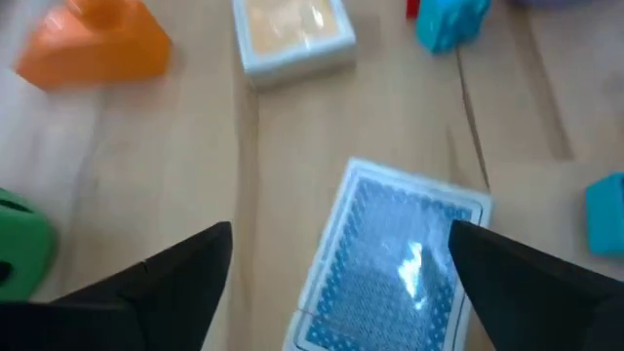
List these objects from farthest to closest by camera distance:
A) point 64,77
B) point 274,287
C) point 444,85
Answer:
point 64,77 → point 444,85 → point 274,287

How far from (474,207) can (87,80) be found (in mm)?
245

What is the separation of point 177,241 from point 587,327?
16.0 centimetres

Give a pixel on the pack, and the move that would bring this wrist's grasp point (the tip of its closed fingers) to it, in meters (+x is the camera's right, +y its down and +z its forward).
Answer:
(395,257), offset (0.027, 0.018, 0.037)

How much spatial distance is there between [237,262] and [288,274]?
2.6cm

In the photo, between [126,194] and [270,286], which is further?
[126,194]

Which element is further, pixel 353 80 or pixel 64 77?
pixel 64 77

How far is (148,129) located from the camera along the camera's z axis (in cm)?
18.9

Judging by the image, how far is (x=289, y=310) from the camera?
0.144 meters

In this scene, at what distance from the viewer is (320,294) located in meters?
0.145

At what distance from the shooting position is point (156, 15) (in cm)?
22.2

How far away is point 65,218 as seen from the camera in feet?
0.575

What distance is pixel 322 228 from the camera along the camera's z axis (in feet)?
0.509

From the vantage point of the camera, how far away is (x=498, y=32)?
0.181m

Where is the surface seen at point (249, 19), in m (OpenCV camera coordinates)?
(-0.038, -0.093, 0.183)

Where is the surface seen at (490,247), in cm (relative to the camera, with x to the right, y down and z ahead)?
(4.8, 1.9, 8.6)

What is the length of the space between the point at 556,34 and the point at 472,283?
0.165 metres

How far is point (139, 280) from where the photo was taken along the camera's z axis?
6.5 cm
